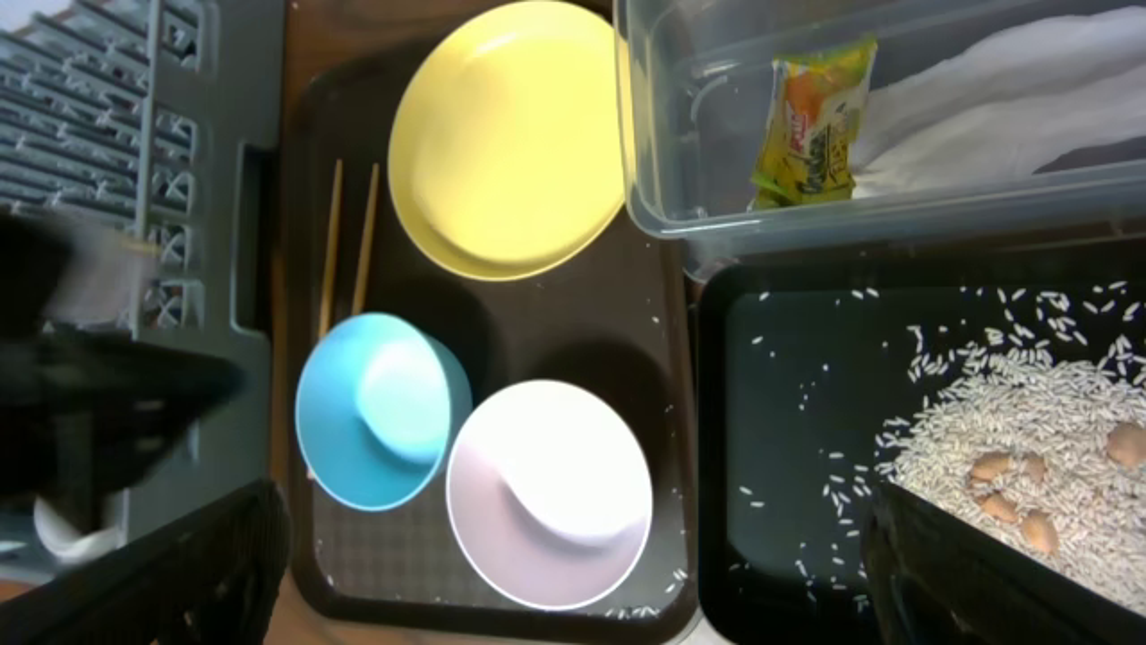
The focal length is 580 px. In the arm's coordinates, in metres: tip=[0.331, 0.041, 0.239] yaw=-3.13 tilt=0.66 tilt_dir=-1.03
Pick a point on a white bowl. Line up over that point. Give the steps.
White bowl: at (547, 475)
Where the gripper would land: (733, 438)
Offset right in the image ≈ -0.110 m
Offset up in the image ≈ -0.025 m
Image right, in the arm's axes = (cos(yaw), sin(yaw)) = (cos(-3.13), sin(-3.13)) = (-1.000, -0.012)
Image up, in the arm's axes = (-sin(yaw), cos(yaw)) = (0.012, -1.000)
Move = offset right × image right + offset up × image up = -0.110 × (-1.000, -0.012) + (-0.025) × (0.012, -1.000) = (0.110, 0.026) m
New position = tip + move = (0.331, 0.041) + (0.110, 0.026) = (0.441, 0.067) m
Length of the move = √(0.110² + 0.026²) = 0.113 m
Lined up before moving (within 0.02 m)? 0.113 ≥ 0.02, so no
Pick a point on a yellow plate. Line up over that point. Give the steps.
Yellow plate: at (507, 180)
Where the gripper would land: (733, 438)
Offset right in the image ≈ -0.139 m
Offset up in the image ≈ 0.166 m
Image right, in the arm's axes = (cos(yaw), sin(yaw)) = (cos(-3.13), sin(-3.13)) = (-1.000, -0.012)
Image up, in the arm's axes = (-sin(yaw), cos(yaw)) = (0.012, -1.000)
Move = offset right × image right + offset up × image up = -0.139 × (-1.000, -0.012) + 0.166 × (0.012, -1.000) = (0.141, -0.164) m
New position = tip + move = (0.331, 0.041) + (0.141, -0.164) = (0.472, -0.123) m
Length of the move = √(0.141² + (-0.164)²) = 0.216 m
Lined up before moving (within 0.02 m)? 0.216 ≥ 0.02, so no
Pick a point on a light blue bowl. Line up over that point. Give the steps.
Light blue bowl: at (384, 400)
Where the gripper would land: (733, 438)
Offset right in the image ≈ -0.235 m
Offset up in the image ≈ 0.020 m
Image right, in the arm's axes = (cos(yaw), sin(yaw)) = (cos(-3.13), sin(-3.13)) = (-1.000, -0.012)
Image up, in the arm's axes = (-sin(yaw), cos(yaw)) = (0.012, -1.000)
Move = offset right × image right + offset up × image up = -0.235 × (-1.000, -0.012) + 0.020 × (0.012, -1.000) = (0.235, -0.017) m
New position = tip + move = (0.331, 0.041) + (0.235, -0.017) = (0.566, 0.024) m
Length of the move = √(0.235² + (-0.017)²) = 0.236 m
Lined up before moving (within 0.02 m)? 0.236 ≥ 0.02, so no
